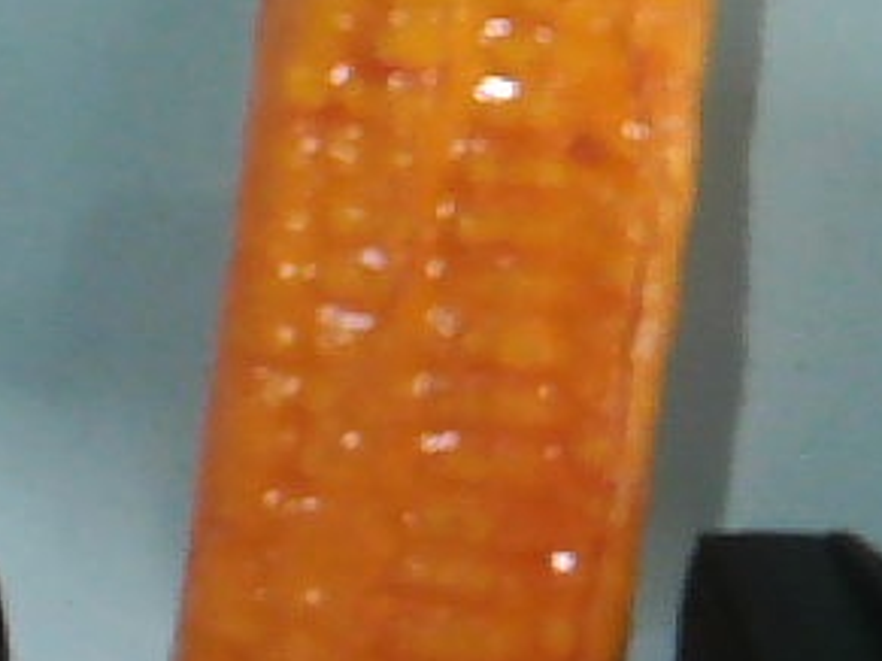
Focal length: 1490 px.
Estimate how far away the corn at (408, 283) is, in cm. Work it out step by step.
Actual size ≈ 3.5 cm
Opposite edges: (234, 262), (673, 315)
Apparent size = √((673 - 234)² + (315 - 262)²) = 442 px
Distance = focal length × actual size / apparent size = 1490 × 3.5 / 442 = 11.8 cm
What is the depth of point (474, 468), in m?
0.113
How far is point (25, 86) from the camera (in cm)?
16.2
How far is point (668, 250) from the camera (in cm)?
11.6
